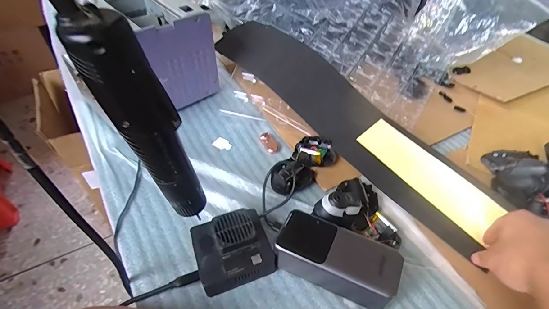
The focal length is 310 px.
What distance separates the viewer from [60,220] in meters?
1.355

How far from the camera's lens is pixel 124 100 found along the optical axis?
21.1 centimetres

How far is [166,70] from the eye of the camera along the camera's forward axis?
0.486 metres

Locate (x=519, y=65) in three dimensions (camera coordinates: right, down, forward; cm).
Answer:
(58.7, -21.2, 69.8)

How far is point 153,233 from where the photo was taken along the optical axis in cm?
38.4

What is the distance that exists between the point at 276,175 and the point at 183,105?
0.226 metres

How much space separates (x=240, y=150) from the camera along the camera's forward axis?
18.92 inches

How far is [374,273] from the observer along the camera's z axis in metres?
0.294

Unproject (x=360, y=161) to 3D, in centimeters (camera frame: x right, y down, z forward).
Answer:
(13.0, 1.0, 45.3)

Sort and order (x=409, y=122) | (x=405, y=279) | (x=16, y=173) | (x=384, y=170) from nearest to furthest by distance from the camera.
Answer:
(x=405, y=279) → (x=384, y=170) → (x=409, y=122) → (x=16, y=173)

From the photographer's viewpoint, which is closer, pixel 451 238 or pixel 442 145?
pixel 451 238

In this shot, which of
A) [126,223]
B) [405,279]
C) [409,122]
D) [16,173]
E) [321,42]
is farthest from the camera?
[16,173]

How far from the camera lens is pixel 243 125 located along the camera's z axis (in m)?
0.509

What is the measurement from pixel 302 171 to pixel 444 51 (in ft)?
1.357

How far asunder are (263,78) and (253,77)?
22mm

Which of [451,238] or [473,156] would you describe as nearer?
[451,238]

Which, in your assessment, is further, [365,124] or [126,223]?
[365,124]

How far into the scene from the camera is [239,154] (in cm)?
47.6

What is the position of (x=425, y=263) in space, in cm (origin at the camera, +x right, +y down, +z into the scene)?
(18.0, 13.0, 34.8)

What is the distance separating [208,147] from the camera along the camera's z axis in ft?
1.575

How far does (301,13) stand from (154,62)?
38.0cm

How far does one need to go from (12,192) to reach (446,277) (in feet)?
6.117

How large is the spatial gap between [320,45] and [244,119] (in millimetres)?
245
